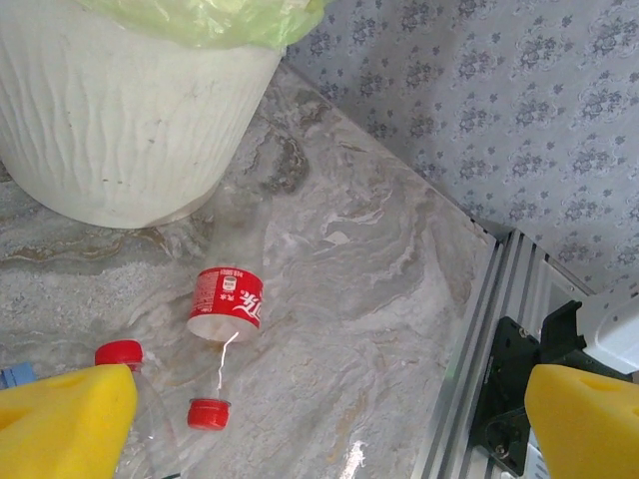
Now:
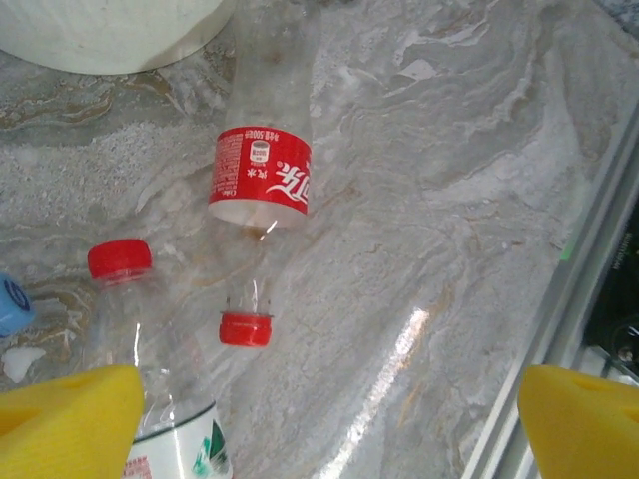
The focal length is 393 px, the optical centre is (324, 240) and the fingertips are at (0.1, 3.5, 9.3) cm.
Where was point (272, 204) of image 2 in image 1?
[236, 319]
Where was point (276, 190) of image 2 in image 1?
[239, 309]
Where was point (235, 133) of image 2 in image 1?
[213, 271]
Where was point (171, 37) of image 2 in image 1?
[172, 208]
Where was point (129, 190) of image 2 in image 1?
[124, 309]
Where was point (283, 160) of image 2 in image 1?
[245, 289]
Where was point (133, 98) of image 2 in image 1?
[136, 245]
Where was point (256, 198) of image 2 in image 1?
[225, 313]
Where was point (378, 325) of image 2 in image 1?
[310, 423]
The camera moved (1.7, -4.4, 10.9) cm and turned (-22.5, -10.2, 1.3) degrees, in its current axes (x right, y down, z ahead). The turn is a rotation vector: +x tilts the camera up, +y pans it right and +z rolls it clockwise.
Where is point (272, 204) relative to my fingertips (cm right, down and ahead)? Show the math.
Match in image 1: (236, 319)
Lens distortion: small
Corrected for the turn = (236, 319) rotated by (22.5, 10.2, -1.3) degrees = (308, 163)
Shift in y = 163 - 204 = -41 px
Pixels from centre = 163 - 240 = -77 px
Depth = (focal length · move down - pixels from centre · move ahead) / shift = (393 · (-4.4) - (-77) · 10.9) / (-41) = (-1729.2 - (-839.3)) / (-41) = -889.9 / (-41) = 21.7 cm
Right of the camera = (x - centre x) · depth / focal length = (272 - 324) · 21.7 / 393 = -2.9 cm
Down from the camera = (y - centre y) · depth / focal length = (204 - 240) · 21.7 / 393 = -2.0 cm
Offset = (right, down, depth) - fingertips = (-2.9, -2.0, 21.7) - (0.1, 3.5, 9.3) = (-3.0, -5.5, 12.4) cm
Between the fingers? no
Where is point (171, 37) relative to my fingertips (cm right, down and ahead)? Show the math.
Match in image 1: (172, 208)
Lens distortion: small
Corrected for the turn = (172, 208) rotated by (22.5, 10.2, -1.3) degrees = (234, 48)
Shift in x = 234 - 171 = 63 px
Pixels from centre = 234 - 324 = -90 px
Depth = (focal length · move right - pixels from centre · move ahead) / shift = (393 · 1.7 - (-90) · 10.9) / 63 = (668.1 - (-981)) / 63 = 1649.1 / 63 = 26.2 cm
Right of the camera ≈ -10.3 cm
Down from the camera ≈ -13.7 cm
Offset = (right, down, depth) - fingertips = (-10.3, -13.7, 26.2) - (0.1, 3.5, 9.3) = (-10.4, -17.2, 16.9) cm
Between the fingers? no
